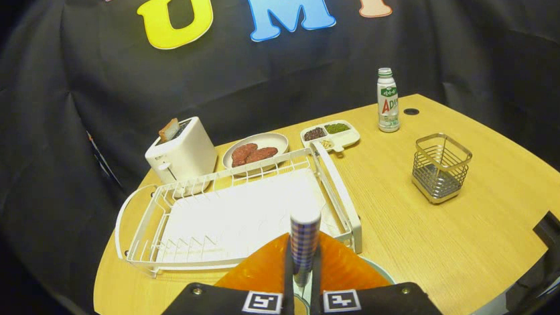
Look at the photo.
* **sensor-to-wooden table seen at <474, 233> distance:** 21 cm
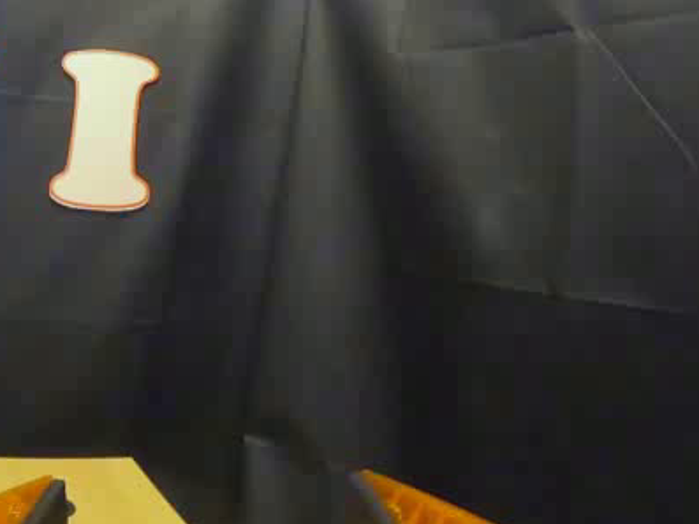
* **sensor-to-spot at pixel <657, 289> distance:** 58 cm
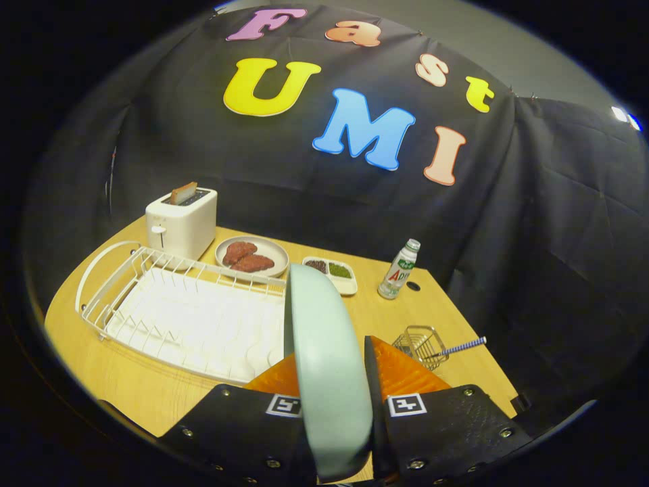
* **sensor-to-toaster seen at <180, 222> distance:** 40 cm
